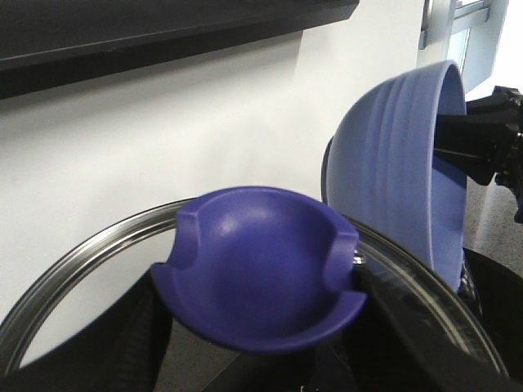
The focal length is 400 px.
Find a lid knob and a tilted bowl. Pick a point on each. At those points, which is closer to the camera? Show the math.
Lid knob: at (261, 273), depth ~ 11.6 cm
Tilted bowl: at (392, 163), depth ~ 21.5 cm
Comparison: 11.6 < 21.5
Closer to the camera: lid knob
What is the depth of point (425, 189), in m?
0.20
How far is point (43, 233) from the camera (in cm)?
32.9
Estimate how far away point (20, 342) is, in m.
0.14
